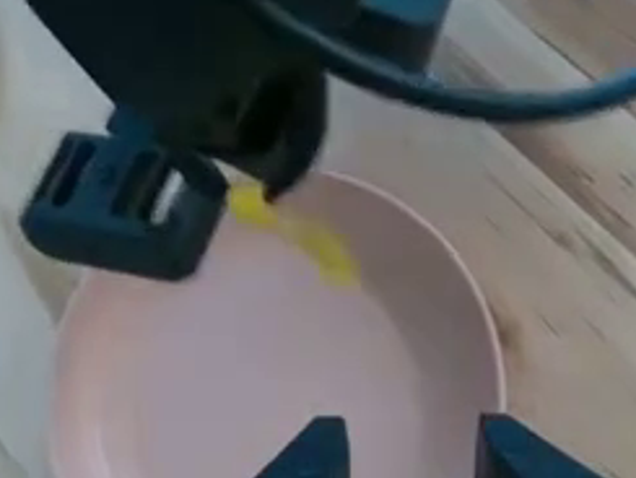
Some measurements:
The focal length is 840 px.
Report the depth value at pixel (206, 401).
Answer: Its depth is about 37.9 cm.
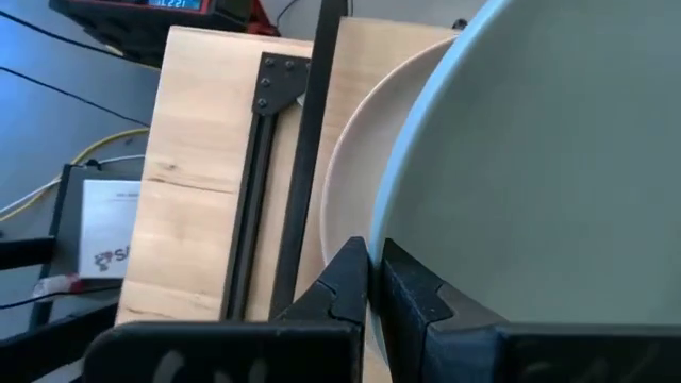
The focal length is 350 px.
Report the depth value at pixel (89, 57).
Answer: Its depth is about 117.9 cm.
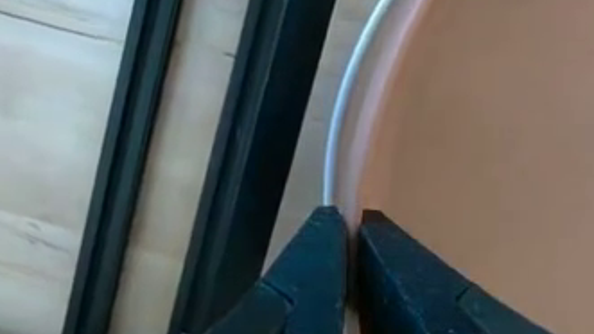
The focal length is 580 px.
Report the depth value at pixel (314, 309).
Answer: Its depth is about 6.8 cm.
